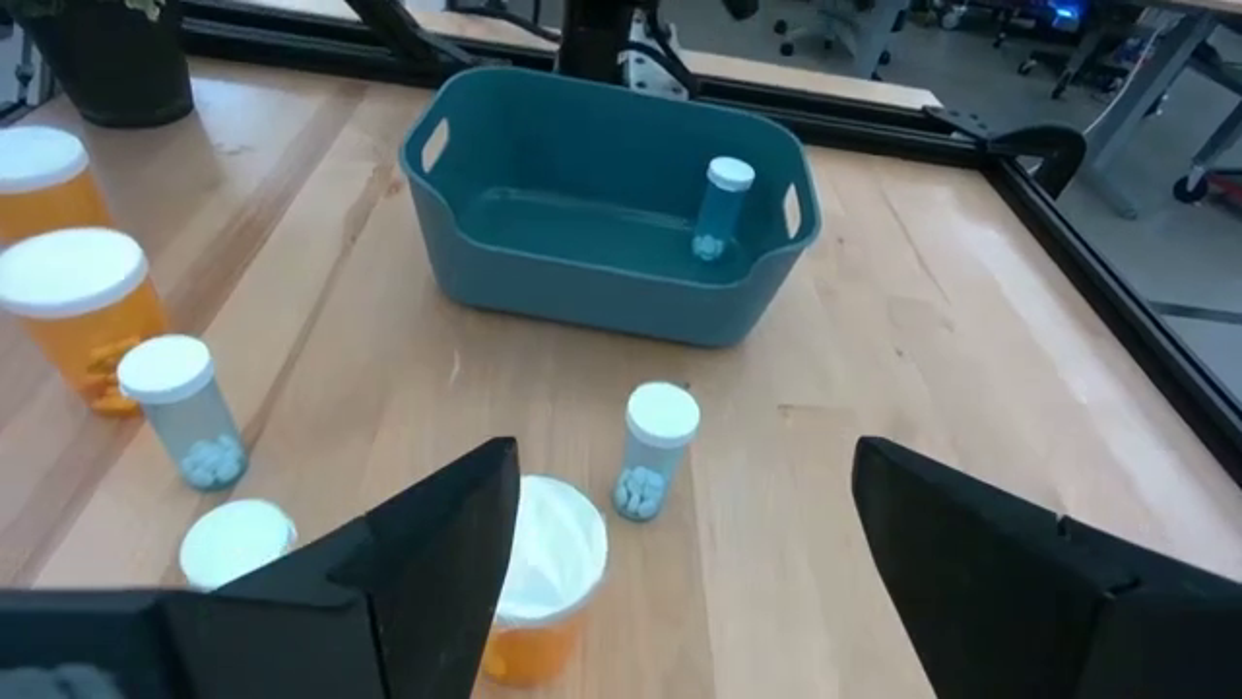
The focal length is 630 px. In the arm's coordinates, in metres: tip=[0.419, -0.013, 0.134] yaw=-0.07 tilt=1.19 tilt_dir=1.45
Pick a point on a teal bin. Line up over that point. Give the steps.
Teal bin: at (604, 204)
Spot straight below the gripper: below the picture
Gap right in the picture ≈ -0.007 m
Gap up in the picture ≈ 0.304 m
Picture right, in the arm's axes = (cos(yaw), sin(yaw)) = (cos(-0.07), sin(-0.07)) = (0.998, -0.070)
Picture up, in the arm's axes = (-sin(yaw), cos(yaw)) = (0.070, 0.998)
Move = gap right × picture right + gap up × picture up = -0.007 × (0.998, -0.070) + 0.304 × (0.070, 0.998) = (0.014, 0.304) m
New position = tip + move = (0.419, -0.013) + (0.014, 0.304) = (0.433, 0.291) m
Length of the move = √(0.014² + 0.304²) = 0.304 m
Lined up before the move (within 0.02 m)? 0.304 ≥ 0.02, so no
